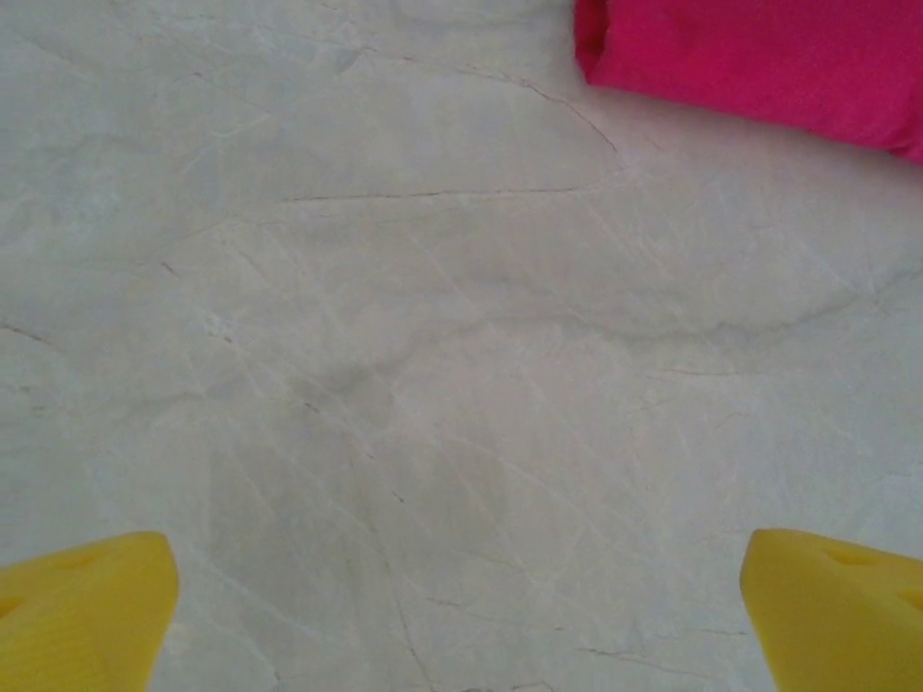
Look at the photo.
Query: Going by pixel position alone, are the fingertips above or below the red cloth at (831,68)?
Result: below
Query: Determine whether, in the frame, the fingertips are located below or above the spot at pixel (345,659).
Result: above
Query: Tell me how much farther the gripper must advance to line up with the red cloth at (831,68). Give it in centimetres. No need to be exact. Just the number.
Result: 15
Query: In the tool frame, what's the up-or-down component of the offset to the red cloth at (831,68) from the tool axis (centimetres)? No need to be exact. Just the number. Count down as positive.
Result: -7
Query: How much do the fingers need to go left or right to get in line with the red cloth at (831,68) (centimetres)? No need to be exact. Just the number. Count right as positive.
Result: 13
